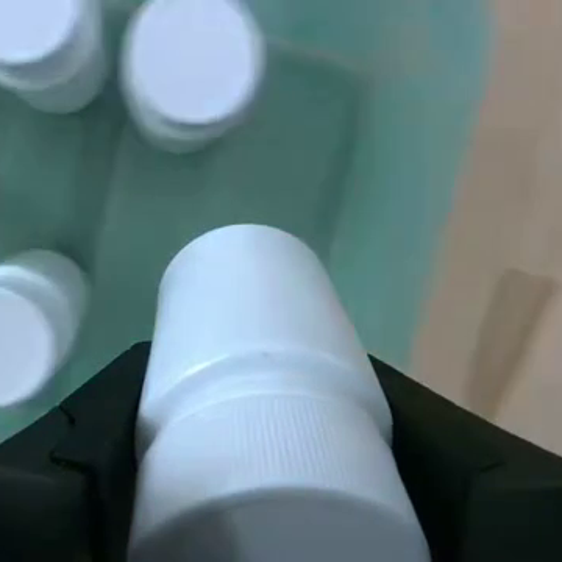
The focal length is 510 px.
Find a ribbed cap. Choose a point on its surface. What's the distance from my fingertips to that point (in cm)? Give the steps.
Where the fingertips would meet: at (254, 373), depth ≈ 11.0 cm
Ribbed cap: at (270, 465), depth ≈ 5.8 cm
Ahead = object depth − fingertip depth = 5.8 − 11.0 = -5.2 cm
Right of the fingertips ≈ -0.3 cm
Down from the fingertips ≈ 0.2 cm
Distance = √(ahead² + right² + down²) = √((-5.2)² + (-0.3)² + 0.2²) = 5.2 cm
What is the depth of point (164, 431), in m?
0.069
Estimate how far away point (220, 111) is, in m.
0.148
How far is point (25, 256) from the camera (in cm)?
20.1
